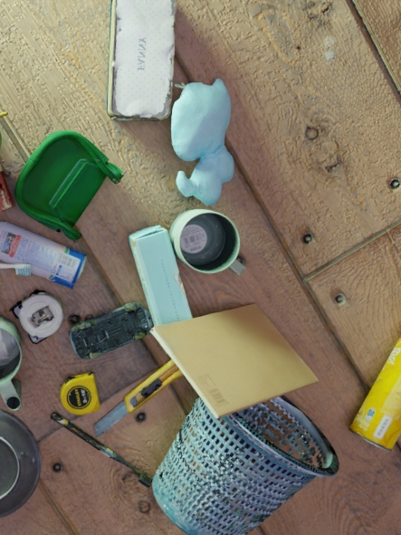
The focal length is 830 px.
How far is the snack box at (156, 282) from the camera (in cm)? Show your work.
Opposite edges: (146, 227), (173, 322)
Real size ≈ 13.9 cm
Size in pixels = sqrt((173 - 146)^2 + (322 - 227)^2) = 99 px
Distance = focal length * real size / size in pixels = 830 * 13.9 / 99 = 116.5 cm
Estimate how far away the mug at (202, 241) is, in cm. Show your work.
Opposite edges: (171, 239), (240, 239)
Real size ≈ 9.5 cm
Size in pixels = 240 - 171 = 69 px
Distance = focal length * real size / size in pixels = 830 * 9.5 / 69 = 114.3 cm
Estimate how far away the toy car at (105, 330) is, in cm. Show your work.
Opposite edges: (71, 345), (150, 316)
Real size ≈ 12.1 cm
Size in pixels = sqrt((150 - 71)^2 + (345 - 316)^2) = 84 px
Distance = focal length * real size / size in pixels = 830 * 12.1 / 84 = 119.6 cm
